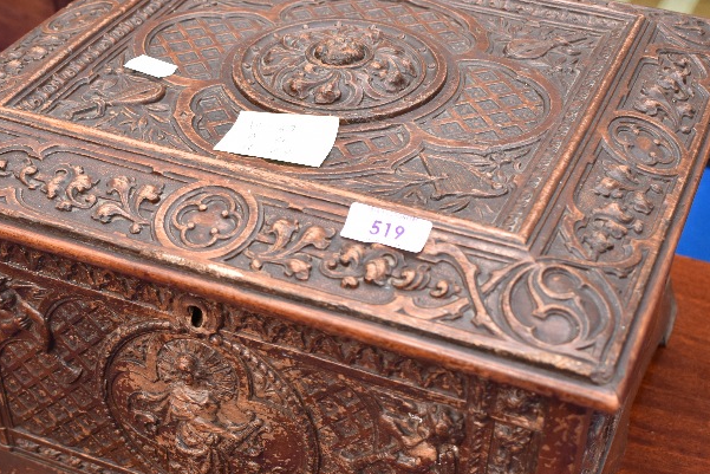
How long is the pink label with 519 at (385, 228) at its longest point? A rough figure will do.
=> approx. 4 cm
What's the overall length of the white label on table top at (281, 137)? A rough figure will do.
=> approx. 6 cm
